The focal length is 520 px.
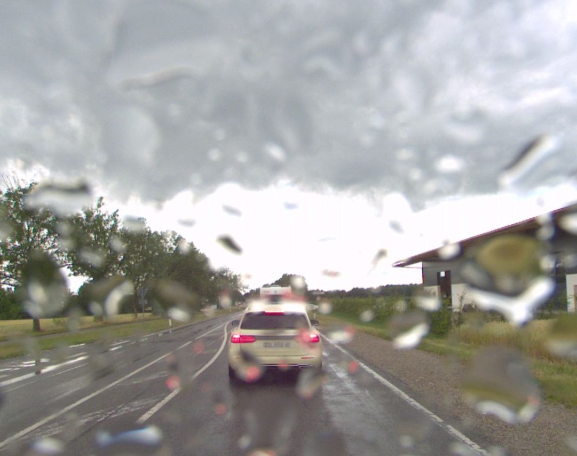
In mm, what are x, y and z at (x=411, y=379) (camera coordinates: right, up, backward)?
(2413, -2977, -10067)

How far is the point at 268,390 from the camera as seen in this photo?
8.82 metres

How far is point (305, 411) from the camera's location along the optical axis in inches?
347

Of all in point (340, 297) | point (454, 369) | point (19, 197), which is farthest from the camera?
point (340, 297)

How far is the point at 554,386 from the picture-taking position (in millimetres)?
8801

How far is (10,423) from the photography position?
6.57m

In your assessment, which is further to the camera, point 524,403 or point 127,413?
point 524,403

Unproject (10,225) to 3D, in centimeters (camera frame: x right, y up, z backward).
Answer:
(-1915, 13, -3509)

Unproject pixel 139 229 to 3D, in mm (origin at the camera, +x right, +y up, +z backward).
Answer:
(-15552, -286, -53488)

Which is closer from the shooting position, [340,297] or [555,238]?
[555,238]

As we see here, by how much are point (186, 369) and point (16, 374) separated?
12.2 feet

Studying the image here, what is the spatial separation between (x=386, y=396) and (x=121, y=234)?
50890mm

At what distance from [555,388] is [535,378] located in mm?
1584

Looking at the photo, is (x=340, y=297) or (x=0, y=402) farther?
(x=340, y=297)

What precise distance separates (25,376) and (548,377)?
9.99 meters

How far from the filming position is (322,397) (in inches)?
350

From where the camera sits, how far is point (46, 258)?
35.0 metres

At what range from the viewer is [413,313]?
29.3 meters

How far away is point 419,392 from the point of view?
8.66 metres

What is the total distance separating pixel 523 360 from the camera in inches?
492

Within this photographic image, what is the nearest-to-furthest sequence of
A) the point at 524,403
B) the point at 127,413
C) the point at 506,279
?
1. the point at 127,413
2. the point at 524,403
3. the point at 506,279

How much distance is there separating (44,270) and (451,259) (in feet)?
170

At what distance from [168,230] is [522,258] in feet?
164
